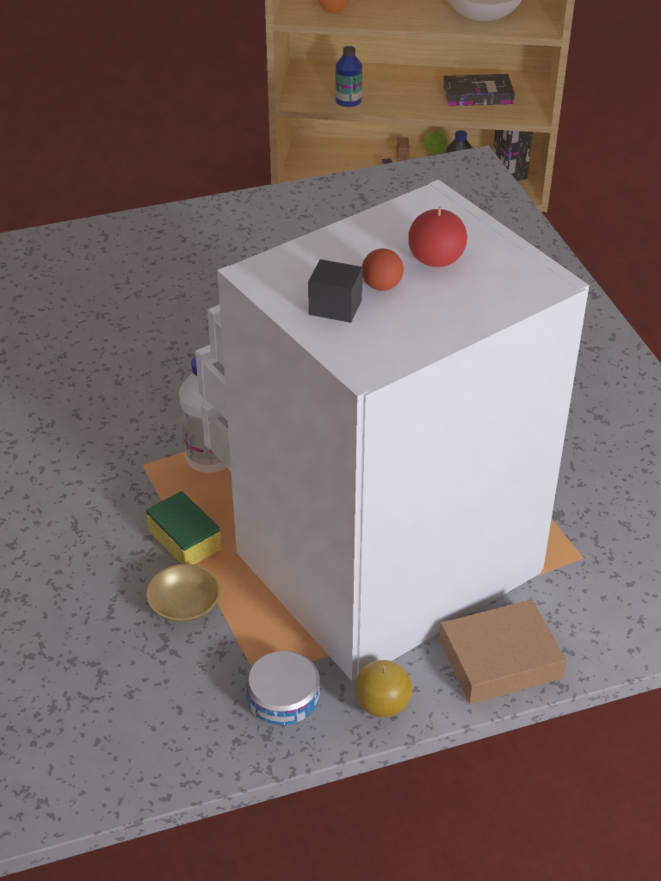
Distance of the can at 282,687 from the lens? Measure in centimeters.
Roughly 155 cm.
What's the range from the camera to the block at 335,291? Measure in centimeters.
Roughly 136 cm.
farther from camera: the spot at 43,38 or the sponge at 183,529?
The spot at 43,38.
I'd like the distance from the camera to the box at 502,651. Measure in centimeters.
Roughly 159 cm.
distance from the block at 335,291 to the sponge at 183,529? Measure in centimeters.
Roughly 49 cm.
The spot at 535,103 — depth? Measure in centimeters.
Roughly 333 cm.
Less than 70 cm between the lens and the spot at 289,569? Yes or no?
No.
